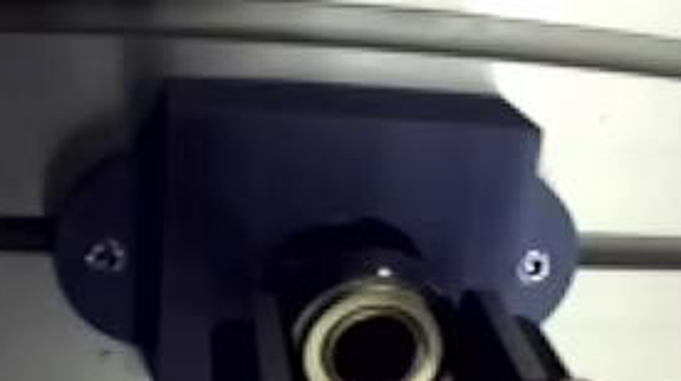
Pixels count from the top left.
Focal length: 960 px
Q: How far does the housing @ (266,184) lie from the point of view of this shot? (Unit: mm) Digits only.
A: 182
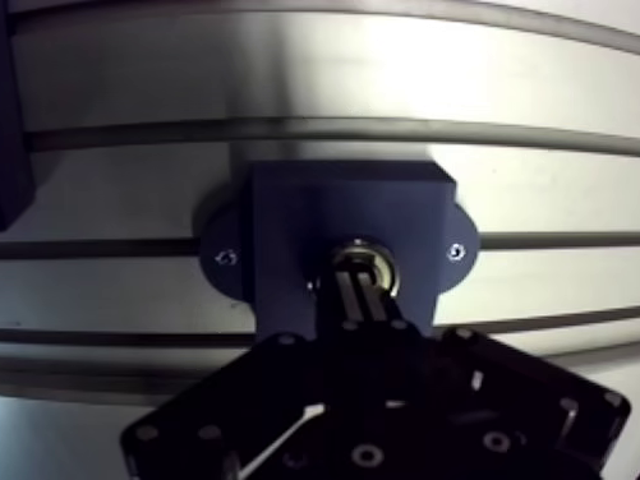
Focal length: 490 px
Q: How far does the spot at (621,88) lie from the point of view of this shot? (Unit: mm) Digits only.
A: 190
